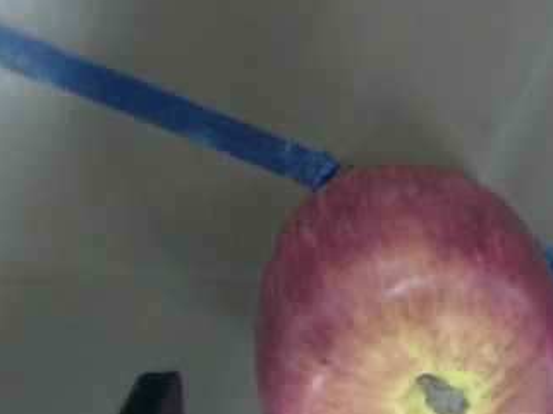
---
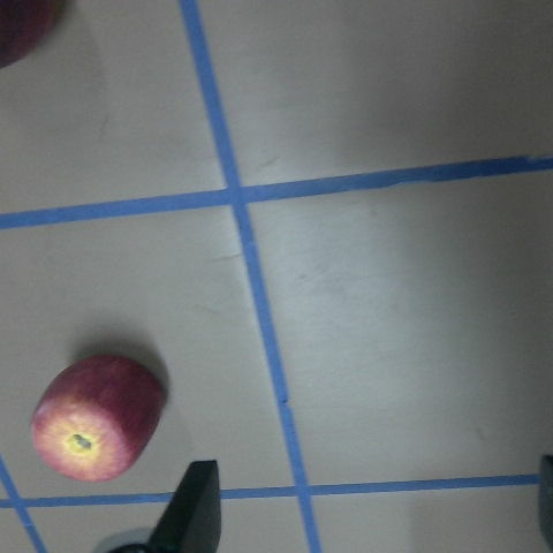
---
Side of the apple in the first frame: right.
